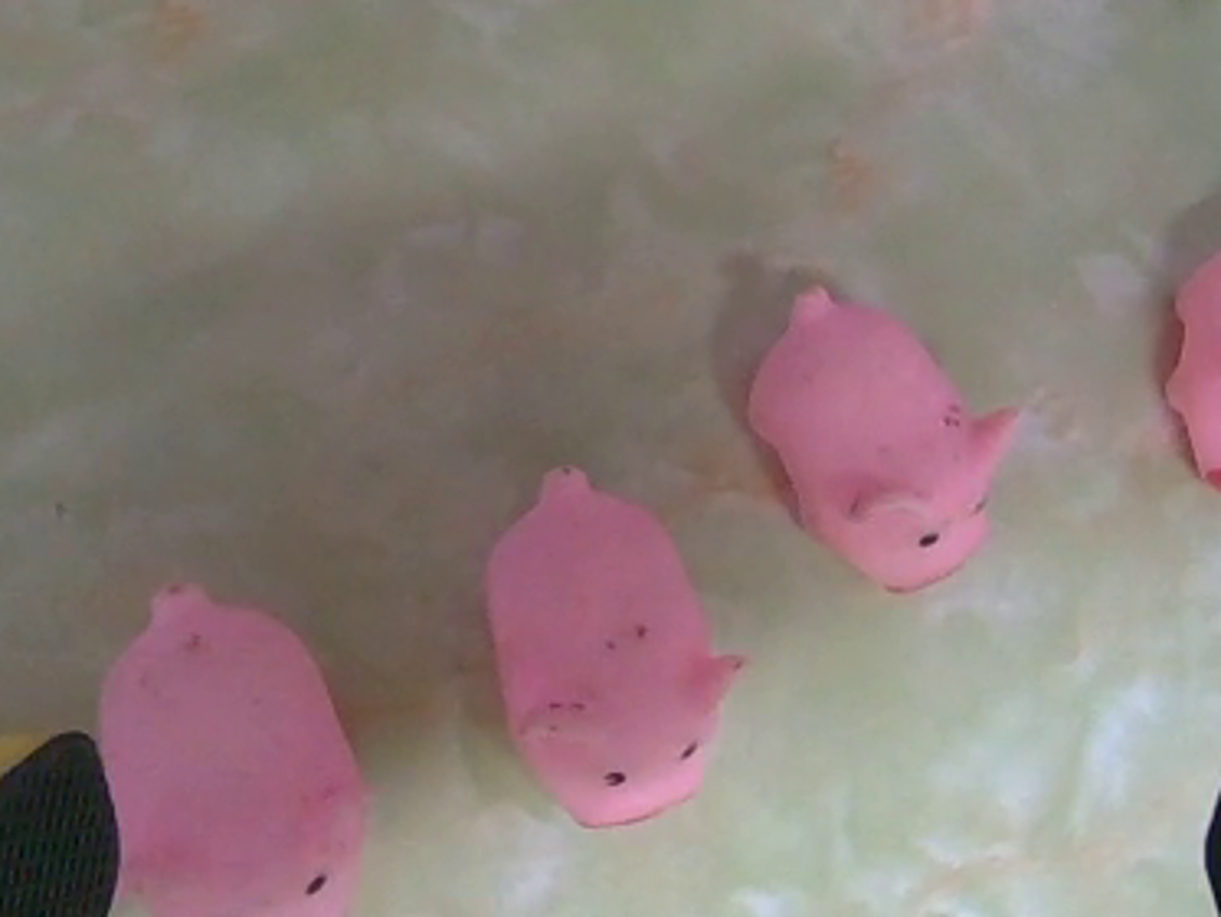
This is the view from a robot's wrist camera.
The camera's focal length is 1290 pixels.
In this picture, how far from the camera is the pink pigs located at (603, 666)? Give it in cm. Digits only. 17.6
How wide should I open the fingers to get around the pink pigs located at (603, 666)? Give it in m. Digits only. 0.031
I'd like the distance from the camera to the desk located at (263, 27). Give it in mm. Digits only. 224
